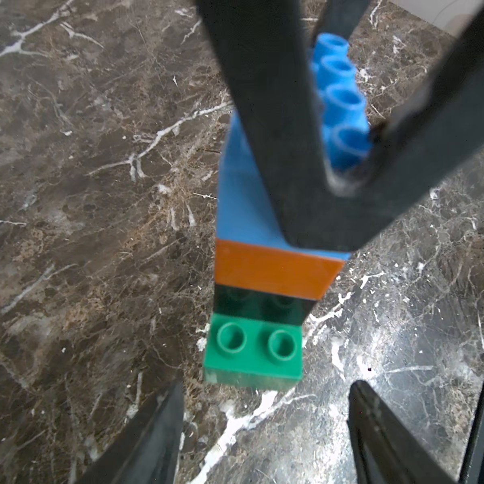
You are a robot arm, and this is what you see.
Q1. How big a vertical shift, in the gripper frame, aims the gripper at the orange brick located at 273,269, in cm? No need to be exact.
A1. Up 5cm.

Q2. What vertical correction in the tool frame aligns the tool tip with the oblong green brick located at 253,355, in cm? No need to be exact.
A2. Up 2cm.

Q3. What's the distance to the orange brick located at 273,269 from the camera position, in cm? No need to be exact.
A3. 7cm.

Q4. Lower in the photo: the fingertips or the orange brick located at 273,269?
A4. The fingertips.

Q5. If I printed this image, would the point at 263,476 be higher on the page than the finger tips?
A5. No.

